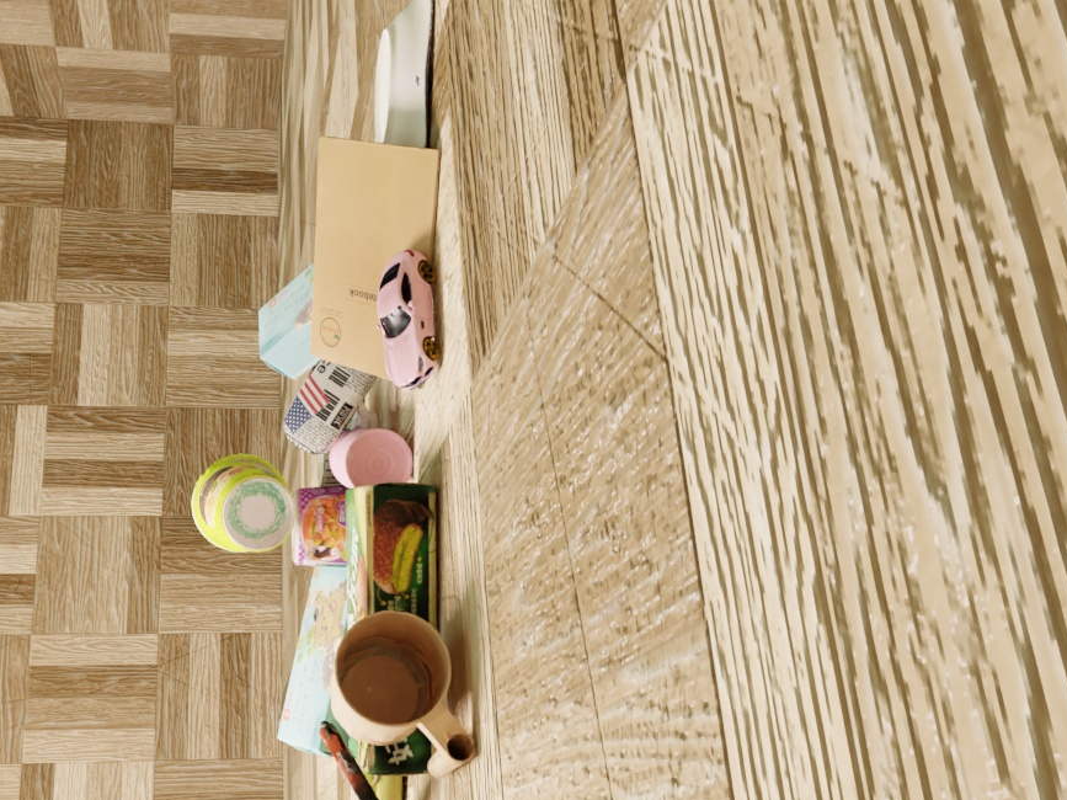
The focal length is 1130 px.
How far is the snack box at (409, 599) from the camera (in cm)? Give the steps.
Edge pixels: (405, 482), (389, 775)
Actual span across the view ≈ 25.2 cm
Span in pixels = sqrt((405 - 389)^2 + (775 - 482)^2) = 293 px
Distance from the camera = focal length * actual span / span in pixels = 1130 * 25.2 / 293 = 97.2 cm
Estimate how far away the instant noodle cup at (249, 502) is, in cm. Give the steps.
Edge pixels: (190, 502), (294, 503)
Actual span across the view ≈ 11.3 cm
Span in pixels = sqrt((294 - 190)^2 + (503 - 502)^2) = 104 px
Distance from the camera = focal length * actual span / span in pixels = 1130 * 11.3 / 104 = 122.8 cm
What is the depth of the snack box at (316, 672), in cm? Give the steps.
Edge pixels: (331, 565), (298, 750)
Actual span across the view ≈ 17.6 cm
Span in pixels = sqrt((331 - 298)^2 + (750 - 565)^2) = 188 px
Distance from the camera = focal length * actual span / span in pixels = 1130 * 17.6 / 188 = 105.8 cm
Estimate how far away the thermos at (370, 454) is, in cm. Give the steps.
Edge pixels: (327, 457), (413, 457)
Actual span across the view ≈ 8.7 cm
Span in pixels = 413 - 327 = 86 px
Distance from the camera = focal length * actual span / span in pixels = 1130 * 8.7 / 86 = 114.3 cm
